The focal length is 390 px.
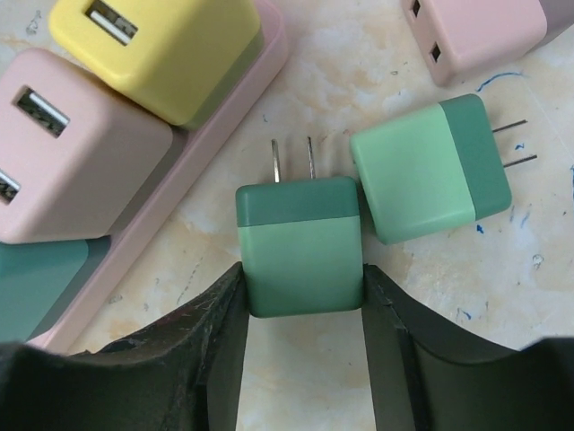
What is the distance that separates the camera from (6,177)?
8.9 cm

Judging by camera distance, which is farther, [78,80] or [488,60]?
[488,60]

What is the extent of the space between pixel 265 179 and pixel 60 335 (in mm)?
92

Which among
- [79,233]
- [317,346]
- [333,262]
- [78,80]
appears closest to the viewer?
[78,80]

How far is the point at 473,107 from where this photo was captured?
120 millimetres

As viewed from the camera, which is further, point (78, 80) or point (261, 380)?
point (261, 380)

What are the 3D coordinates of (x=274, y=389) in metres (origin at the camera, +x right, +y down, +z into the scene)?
(-0.005, 0.070, 0.157)

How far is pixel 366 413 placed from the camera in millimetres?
153

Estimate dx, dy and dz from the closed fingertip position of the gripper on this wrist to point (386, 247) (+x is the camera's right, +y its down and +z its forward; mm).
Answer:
(30, -9, 2)

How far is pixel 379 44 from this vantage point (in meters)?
0.149

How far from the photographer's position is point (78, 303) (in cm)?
13.6

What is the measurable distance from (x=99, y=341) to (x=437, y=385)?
0.488 ft

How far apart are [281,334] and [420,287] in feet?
0.192

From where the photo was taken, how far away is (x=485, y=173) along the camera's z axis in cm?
11.9

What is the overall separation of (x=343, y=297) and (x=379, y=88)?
0.082 meters

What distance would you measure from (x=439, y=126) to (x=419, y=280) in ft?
0.201

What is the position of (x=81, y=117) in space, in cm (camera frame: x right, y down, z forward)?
(-4.3, -2.1, 8.6)

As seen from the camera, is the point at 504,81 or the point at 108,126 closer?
the point at 108,126

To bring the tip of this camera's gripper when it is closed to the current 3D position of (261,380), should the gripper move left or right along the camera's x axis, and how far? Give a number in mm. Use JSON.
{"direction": "left", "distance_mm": 19}

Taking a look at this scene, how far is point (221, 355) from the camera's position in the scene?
0.097 metres

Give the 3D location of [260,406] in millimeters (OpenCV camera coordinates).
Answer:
(-10, 77, 158)

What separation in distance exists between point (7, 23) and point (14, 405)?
18.4 centimetres

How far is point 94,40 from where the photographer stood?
86mm

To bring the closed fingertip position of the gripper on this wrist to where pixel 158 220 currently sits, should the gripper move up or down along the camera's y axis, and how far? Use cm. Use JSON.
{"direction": "up", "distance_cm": 2.0}

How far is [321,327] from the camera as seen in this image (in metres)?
0.154

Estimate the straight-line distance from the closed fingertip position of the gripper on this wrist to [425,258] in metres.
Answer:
0.046

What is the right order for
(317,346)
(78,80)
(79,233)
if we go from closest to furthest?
1. (78,80)
2. (79,233)
3. (317,346)
